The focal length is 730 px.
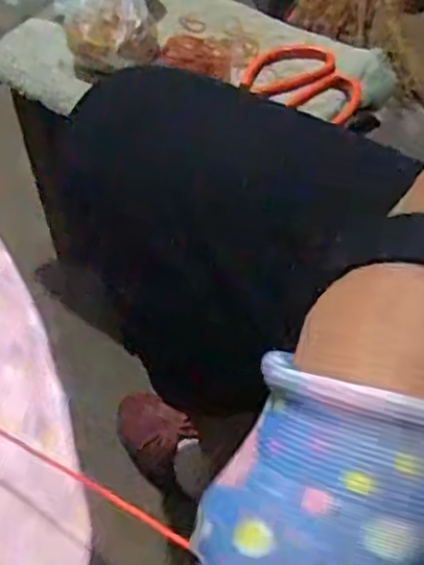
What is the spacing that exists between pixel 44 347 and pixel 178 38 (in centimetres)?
38.6

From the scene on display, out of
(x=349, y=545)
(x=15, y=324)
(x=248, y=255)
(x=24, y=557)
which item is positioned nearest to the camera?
(x=349, y=545)

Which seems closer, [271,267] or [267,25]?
[271,267]

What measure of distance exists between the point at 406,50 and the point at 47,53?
64.3cm

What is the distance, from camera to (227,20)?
0.72m

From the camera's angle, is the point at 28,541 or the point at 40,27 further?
the point at 40,27

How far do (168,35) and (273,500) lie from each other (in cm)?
56.8

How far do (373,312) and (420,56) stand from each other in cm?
100.3

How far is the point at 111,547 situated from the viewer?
785 mm

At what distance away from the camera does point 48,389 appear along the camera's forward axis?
418 millimetres

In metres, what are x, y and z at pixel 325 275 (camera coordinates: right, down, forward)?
(0.074, -0.004, 0.488)

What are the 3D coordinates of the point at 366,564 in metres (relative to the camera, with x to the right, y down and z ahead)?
(0.044, 0.082, 0.211)

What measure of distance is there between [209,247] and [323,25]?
739 millimetres

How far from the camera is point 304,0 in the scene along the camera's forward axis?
111.7 centimetres

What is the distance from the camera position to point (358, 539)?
0.21 meters

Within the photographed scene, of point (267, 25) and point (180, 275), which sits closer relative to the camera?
point (180, 275)

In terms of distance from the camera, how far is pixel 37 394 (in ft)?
1.37

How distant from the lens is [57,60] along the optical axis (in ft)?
2.25

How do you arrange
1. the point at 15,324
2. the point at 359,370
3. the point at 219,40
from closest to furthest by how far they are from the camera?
the point at 359,370 < the point at 15,324 < the point at 219,40

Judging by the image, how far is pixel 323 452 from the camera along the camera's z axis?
0.747 ft

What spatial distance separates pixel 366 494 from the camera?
21.8cm

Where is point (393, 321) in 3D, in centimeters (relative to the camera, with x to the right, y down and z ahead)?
(5.9, 1.3, 24.3)

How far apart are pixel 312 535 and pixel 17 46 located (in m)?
0.62
